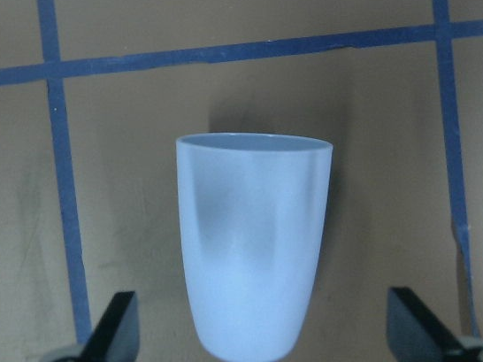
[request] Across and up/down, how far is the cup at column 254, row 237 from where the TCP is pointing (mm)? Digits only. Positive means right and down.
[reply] [-1, -16]
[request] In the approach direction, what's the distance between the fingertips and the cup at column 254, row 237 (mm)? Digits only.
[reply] 27
